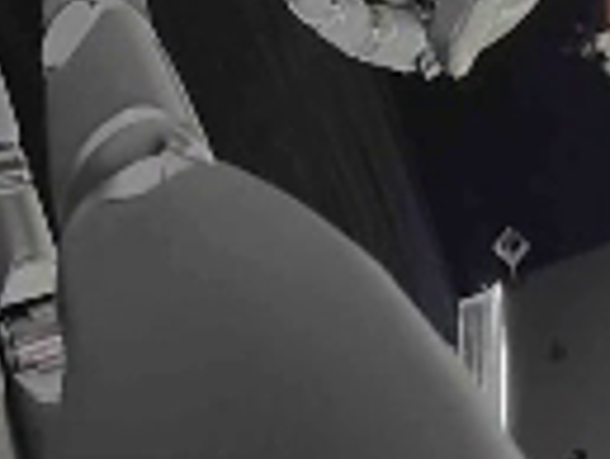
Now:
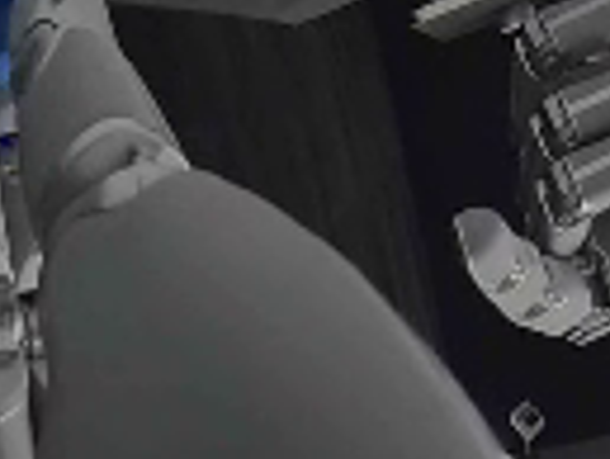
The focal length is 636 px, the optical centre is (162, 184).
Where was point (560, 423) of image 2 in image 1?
[539, 240]
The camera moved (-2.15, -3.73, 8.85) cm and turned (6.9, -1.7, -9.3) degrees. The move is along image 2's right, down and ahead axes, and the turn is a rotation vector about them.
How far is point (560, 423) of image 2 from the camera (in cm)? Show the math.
Match in image 1: (539, 240)
Lens distortion: too large to triangulate
Estimated depth ≈ 295.3 cm
